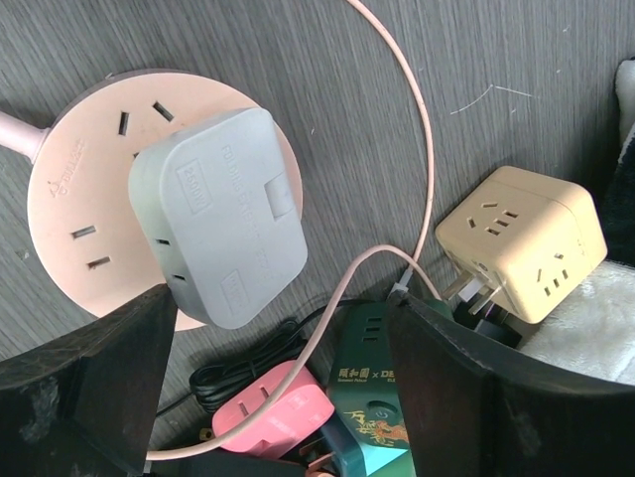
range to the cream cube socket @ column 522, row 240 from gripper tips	12.8 cm
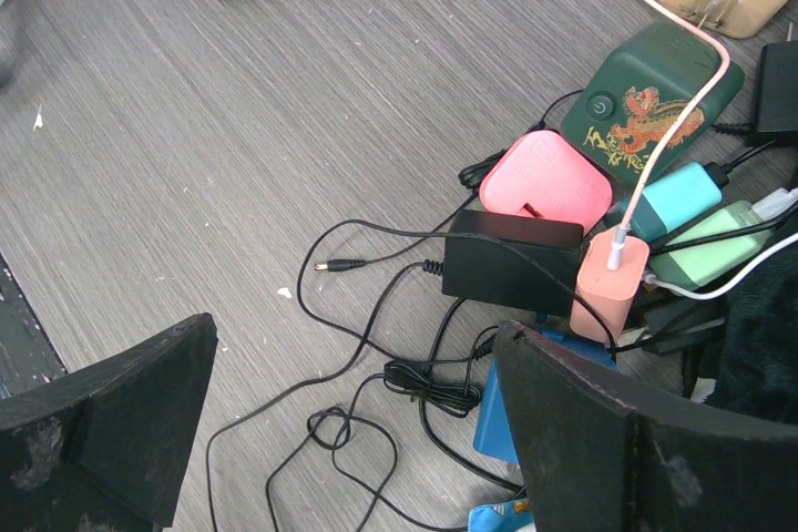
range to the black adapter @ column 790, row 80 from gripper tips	27.0 cm
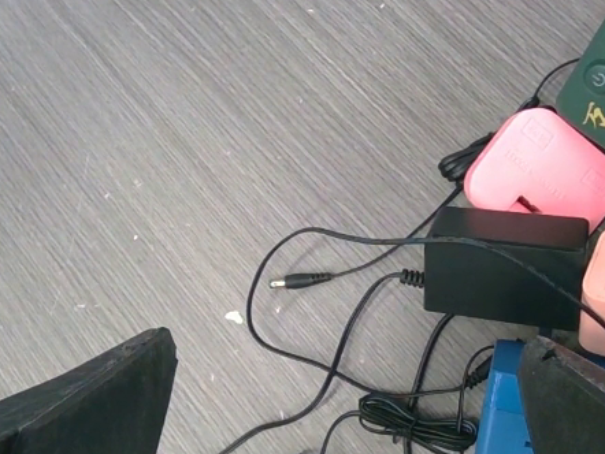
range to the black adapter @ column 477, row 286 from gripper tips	13.8 cm
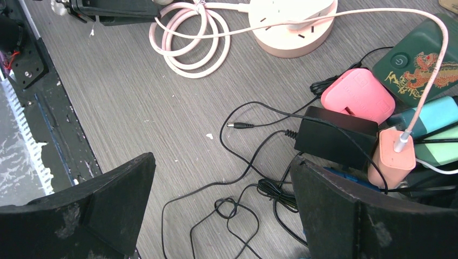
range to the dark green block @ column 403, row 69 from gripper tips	19.3 cm
